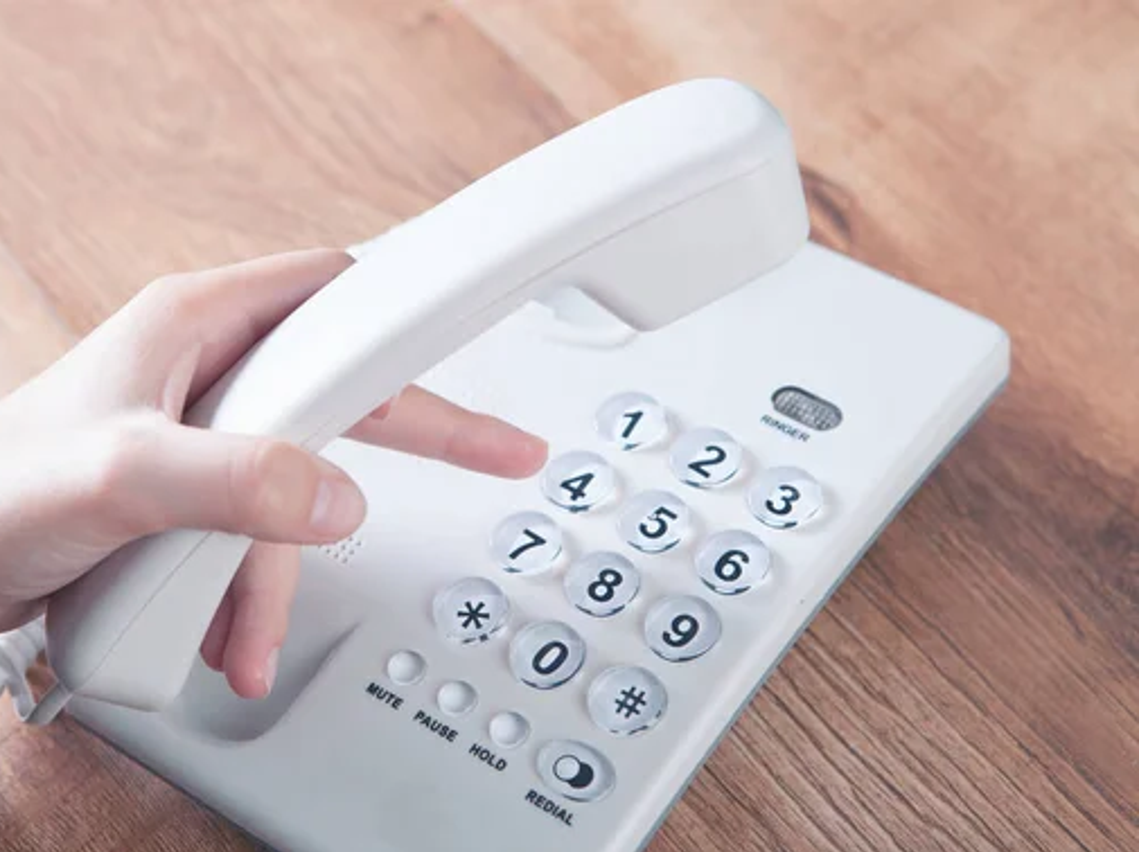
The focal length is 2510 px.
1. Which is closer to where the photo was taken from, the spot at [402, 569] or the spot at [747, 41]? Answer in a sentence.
The nearer one is the spot at [402, 569].
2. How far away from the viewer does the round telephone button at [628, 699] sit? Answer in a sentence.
I'd estimate 54.1 centimetres.
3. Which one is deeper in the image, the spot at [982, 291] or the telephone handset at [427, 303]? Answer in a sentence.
The spot at [982, 291] is more distant.
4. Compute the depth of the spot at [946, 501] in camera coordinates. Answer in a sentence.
I'd say 59.9 centimetres.
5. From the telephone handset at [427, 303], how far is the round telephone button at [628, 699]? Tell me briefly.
About 9.7 centimetres.
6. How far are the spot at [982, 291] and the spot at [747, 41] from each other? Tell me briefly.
Close to 11.2 centimetres.
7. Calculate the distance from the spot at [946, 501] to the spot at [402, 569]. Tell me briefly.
~13.2 centimetres
